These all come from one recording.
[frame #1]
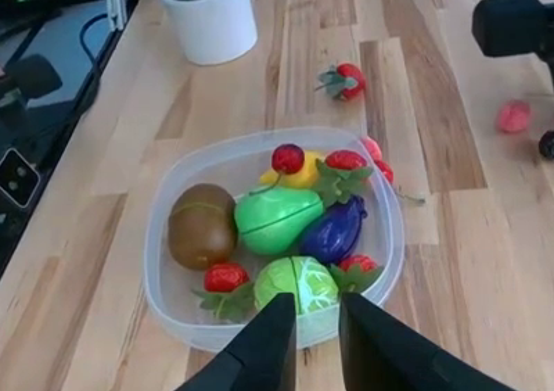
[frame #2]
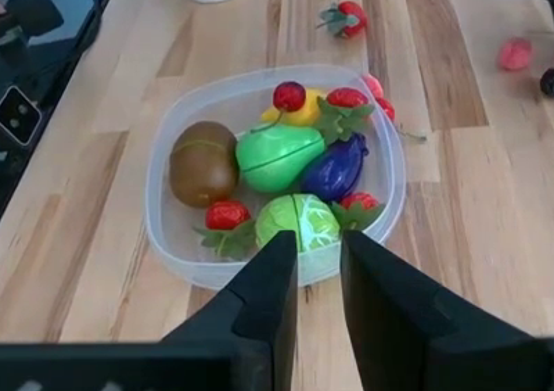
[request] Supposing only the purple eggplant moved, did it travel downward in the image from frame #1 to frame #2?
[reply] No.
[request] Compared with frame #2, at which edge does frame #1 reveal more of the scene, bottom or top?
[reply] Top.
